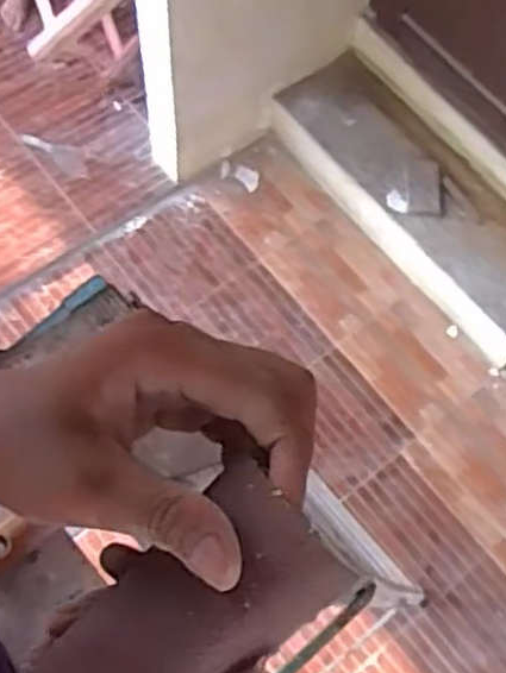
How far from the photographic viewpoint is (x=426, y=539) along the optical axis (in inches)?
94.93

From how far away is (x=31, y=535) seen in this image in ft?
1.86

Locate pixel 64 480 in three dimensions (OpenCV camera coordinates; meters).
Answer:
(-0.056, 0.044, 0.255)

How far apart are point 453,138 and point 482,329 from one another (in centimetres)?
66.3

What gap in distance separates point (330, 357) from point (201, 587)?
2446mm

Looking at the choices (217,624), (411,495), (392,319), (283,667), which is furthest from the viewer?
(392,319)

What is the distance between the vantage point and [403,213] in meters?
2.72

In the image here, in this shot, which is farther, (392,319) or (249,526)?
(392,319)

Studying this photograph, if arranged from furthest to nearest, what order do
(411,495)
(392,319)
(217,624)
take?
(392,319)
(411,495)
(217,624)

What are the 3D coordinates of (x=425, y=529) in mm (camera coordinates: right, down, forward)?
(505, 566, 2431)

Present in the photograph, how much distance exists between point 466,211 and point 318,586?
271.3 cm

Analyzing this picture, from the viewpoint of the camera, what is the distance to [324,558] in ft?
0.79

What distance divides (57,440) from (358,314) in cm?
253.0

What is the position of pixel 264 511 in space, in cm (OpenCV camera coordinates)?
(0.4, 5.2, 24.9)

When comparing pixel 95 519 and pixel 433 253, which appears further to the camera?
pixel 433 253

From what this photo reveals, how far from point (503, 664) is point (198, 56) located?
1843 millimetres

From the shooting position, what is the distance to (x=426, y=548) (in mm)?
2400

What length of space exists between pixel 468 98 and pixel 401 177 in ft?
1.05

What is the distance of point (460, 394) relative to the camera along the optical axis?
2.63 metres

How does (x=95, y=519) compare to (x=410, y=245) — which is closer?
(x=95, y=519)

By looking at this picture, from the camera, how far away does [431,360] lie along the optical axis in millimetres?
2684

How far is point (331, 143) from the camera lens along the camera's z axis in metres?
2.79

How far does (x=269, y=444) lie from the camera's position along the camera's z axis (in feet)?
0.84
